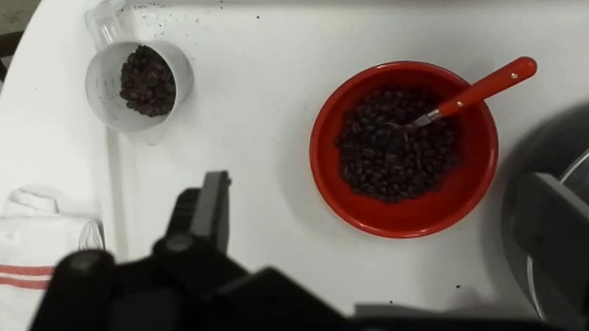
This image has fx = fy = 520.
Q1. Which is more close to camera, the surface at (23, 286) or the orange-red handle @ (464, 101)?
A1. the orange-red handle @ (464, 101)

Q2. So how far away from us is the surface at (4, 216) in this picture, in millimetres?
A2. roughly 577 mm

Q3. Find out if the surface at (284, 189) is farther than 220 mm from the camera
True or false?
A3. true

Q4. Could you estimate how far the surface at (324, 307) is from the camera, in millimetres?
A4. roughly 92 mm

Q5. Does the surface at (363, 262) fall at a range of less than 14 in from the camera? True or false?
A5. false

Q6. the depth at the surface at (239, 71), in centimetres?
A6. roughly 51.7 cm

